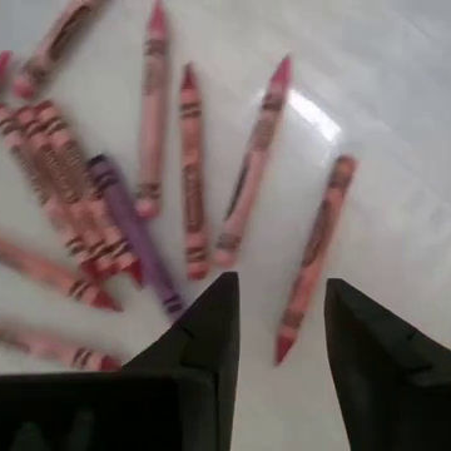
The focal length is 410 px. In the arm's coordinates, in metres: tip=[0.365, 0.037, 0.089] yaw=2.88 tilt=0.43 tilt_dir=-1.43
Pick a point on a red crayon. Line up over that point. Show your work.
Red crayon: at (308, 256)
Where the gripper would land: (298, 276)
Gap right in the image: about 0.005 m
Gap up in the image: about 0.009 m
Image right, in the arm's axes = (cos(yaw), sin(yaw)) = (cos(2.88), sin(2.88)) = (-0.966, 0.259)
Image up, in the arm's axes = (-sin(yaw), cos(yaw)) = (-0.259, -0.966)
Move = gap right * image right + gap up * image up = 0.005 * (-0.966, 0.259) + 0.009 * (-0.259, -0.966) = (-0.007, -0.007) m
Goal = tip + move = (0.365, 0.037) + (-0.007, -0.007) = (0.358, 0.030) m
Length of the move = sqrt((-0.007)^2 + (-0.007)^2) = 0.010 m
Lined up to begin with (within 0.02 m)? 0.010 < 0.02, so yes
